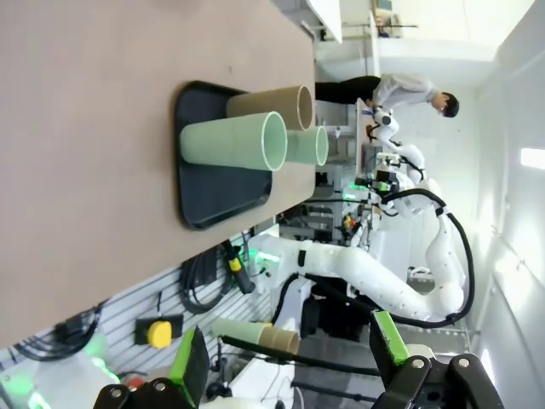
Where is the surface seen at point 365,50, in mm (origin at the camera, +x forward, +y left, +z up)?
(3463, -1186, 2022)

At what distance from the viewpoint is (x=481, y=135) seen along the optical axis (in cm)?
421.0

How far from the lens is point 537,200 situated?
2.23 metres

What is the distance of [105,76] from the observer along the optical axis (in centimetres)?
33.7

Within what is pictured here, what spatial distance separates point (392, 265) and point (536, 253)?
4.984 feet

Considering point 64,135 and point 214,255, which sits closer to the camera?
point 64,135

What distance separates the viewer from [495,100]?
11.187 ft

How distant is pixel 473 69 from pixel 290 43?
3953 mm

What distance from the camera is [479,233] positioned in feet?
13.77

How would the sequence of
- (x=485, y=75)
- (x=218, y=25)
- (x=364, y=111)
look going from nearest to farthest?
1. (x=218, y=25)
2. (x=364, y=111)
3. (x=485, y=75)

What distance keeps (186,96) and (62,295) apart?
363 millimetres

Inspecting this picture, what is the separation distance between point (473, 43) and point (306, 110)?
12.827 ft

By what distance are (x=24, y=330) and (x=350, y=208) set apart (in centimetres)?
241.8

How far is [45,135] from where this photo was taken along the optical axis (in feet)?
0.90

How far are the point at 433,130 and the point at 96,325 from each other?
540.9 centimetres

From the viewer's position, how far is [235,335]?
32.84 inches

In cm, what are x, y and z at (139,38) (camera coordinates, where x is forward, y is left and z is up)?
(37.4, 19.3, 24.9)

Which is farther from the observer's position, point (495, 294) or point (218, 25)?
point (495, 294)

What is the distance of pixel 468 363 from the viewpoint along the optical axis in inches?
3.32

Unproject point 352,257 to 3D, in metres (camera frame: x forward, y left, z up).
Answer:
(0.949, -0.251, -0.149)

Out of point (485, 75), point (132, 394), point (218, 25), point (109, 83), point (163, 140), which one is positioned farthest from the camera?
point (485, 75)

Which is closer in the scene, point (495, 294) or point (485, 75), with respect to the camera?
point (495, 294)

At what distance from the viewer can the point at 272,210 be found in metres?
0.83
